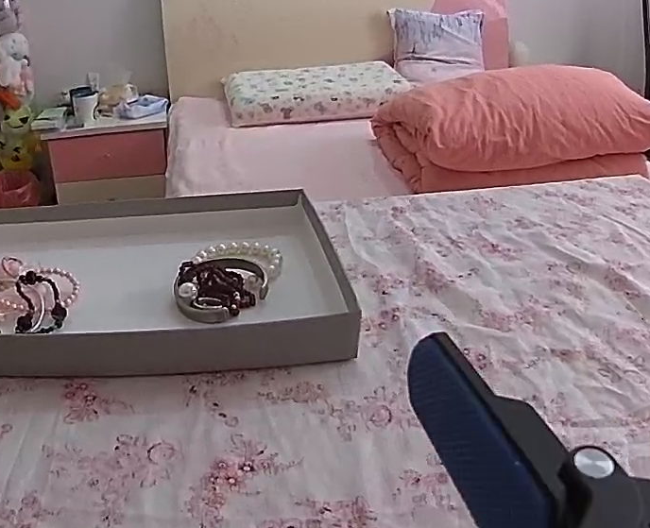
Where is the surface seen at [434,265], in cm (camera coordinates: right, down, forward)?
(8.6, 0.3, 45.1)

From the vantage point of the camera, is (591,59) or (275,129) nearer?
(275,129)

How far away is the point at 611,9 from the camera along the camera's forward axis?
2530mm

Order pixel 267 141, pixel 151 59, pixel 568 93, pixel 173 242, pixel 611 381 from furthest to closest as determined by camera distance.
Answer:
pixel 151 59 > pixel 267 141 > pixel 568 93 > pixel 173 242 > pixel 611 381

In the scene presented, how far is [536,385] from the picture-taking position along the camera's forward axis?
0.324m

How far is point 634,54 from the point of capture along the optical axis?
2.665 metres

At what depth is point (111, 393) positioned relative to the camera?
0.313 m

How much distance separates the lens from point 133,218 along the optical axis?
48.9cm

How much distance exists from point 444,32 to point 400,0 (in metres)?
0.229

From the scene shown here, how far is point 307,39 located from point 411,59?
424mm

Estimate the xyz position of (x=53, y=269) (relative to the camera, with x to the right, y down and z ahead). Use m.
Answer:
(-0.202, 0.008, 0.405)

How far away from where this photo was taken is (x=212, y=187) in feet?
4.678

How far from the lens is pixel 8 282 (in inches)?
15.18

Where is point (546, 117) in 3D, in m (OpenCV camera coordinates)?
(0.527, -0.310, 1.256)

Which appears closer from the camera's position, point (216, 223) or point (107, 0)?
point (216, 223)

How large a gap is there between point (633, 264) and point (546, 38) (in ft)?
8.030

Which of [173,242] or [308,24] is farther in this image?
[308,24]

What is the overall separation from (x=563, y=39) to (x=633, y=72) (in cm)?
54.5

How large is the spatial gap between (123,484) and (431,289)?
0.254 metres

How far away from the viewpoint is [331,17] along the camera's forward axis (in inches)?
85.72

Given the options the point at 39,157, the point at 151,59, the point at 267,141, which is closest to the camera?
the point at 267,141

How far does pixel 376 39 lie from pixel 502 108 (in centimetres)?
114.0

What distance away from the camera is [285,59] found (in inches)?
86.79
